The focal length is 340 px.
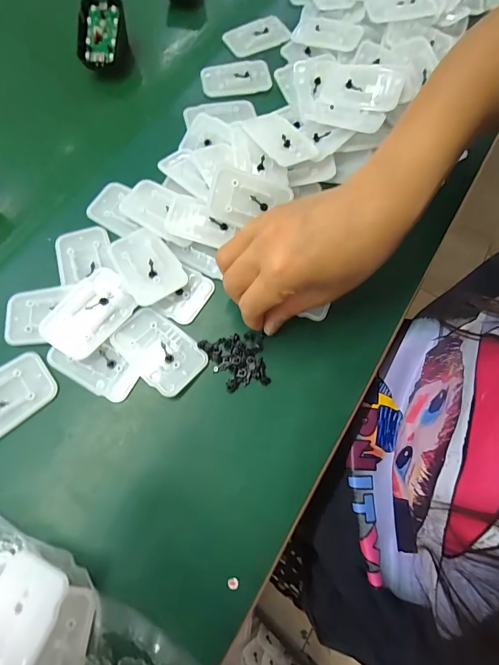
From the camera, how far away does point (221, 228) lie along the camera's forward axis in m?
0.286

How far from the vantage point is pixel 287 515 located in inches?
10.65

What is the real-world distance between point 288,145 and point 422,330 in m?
0.198

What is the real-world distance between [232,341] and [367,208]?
0.129 m

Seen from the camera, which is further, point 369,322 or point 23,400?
point 369,322

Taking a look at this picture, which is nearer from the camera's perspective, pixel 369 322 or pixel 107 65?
pixel 369 322

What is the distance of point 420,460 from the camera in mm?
214

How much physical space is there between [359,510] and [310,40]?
1.471 feet

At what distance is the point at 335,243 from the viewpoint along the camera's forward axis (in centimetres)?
19.6

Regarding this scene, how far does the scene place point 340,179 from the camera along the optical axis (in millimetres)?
308

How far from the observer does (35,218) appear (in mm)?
303

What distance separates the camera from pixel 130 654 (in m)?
0.200

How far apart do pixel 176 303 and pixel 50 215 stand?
0.143m

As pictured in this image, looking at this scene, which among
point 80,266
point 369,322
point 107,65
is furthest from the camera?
point 107,65

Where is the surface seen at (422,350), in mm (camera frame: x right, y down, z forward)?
(153, 16, 303)

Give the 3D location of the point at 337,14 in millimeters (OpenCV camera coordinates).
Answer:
(94, -338, 366)

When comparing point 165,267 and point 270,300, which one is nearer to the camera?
point 270,300

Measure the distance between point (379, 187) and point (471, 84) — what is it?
0.110m

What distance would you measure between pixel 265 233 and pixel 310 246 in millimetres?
28

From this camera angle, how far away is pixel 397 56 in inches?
13.35

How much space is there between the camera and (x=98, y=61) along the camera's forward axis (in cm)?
35.1

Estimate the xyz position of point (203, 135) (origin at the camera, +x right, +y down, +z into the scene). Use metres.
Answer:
(-0.042, -0.180, 0.314)

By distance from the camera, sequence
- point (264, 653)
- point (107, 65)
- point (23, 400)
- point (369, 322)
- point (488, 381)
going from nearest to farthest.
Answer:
point (488, 381), point (23, 400), point (369, 322), point (107, 65), point (264, 653)
